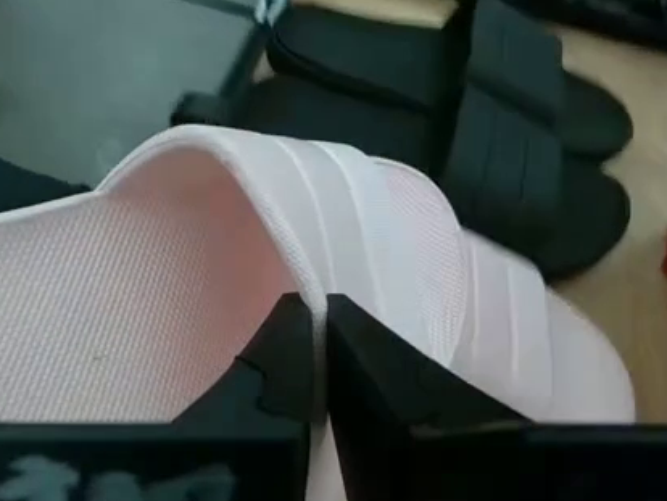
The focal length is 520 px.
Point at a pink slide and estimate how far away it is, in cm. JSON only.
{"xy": [70, 310], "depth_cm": 14.9}
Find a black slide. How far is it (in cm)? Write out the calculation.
Location: (401, 66)
Edge pixels: (289, 9), (616, 98)
Apparent span = √((616 − 289)² + (98 − 9)²) = 339 px
Physical span ≈ 25.1 cm
Depth = focal length × physical span ÷ apparent span = 520 × 25.1 ÷ 339 = 38.5 cm
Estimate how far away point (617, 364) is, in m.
0.265
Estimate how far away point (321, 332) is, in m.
0.089
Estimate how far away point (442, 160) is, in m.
0.293
